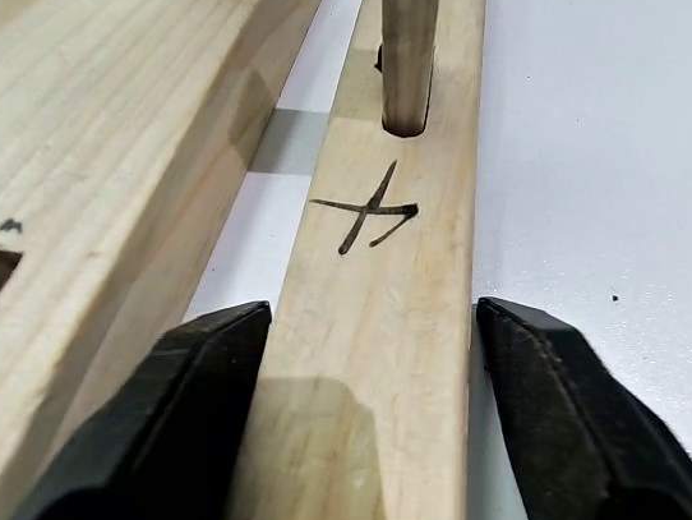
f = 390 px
From where the camera is, is the spot at 216,183 the more distant one compared to the spot at 233,337?
yes
From where the camera is, is the spot at 104,336 the more distant one compared to the spot at 681,211?
no
From where the camera is, is the spot at 521,341 the more distant one compared to the spot at 540,303?
no
What depth would a depth sensor at the camera report for the loose leg located at 390,295, in cm? A rough figure will do.
The depth is 8 cm.
What's the camera depth reading for the spot at 534,382, in cm? A rough figure will do.
It's 7 cm away.
